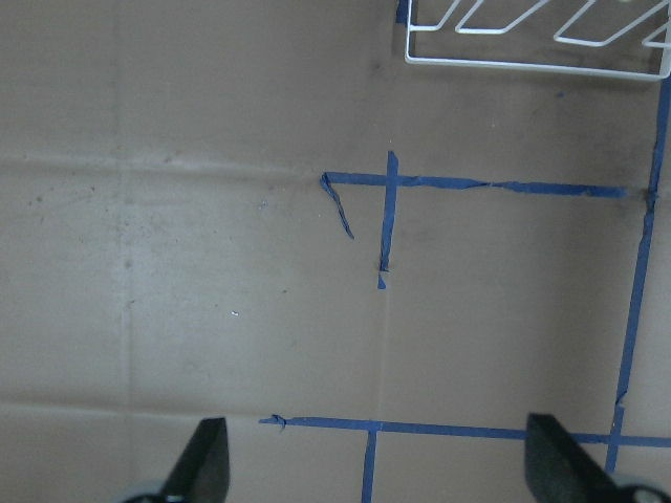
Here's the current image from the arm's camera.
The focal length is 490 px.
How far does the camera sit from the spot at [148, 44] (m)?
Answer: 0.434 m
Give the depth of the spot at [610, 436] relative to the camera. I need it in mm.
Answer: 481 mm
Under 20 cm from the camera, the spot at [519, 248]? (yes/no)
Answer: No
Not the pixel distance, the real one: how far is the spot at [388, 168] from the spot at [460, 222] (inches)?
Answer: 3.3 in
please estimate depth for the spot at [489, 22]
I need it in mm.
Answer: 424 mm
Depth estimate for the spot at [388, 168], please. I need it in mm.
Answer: 447 mm
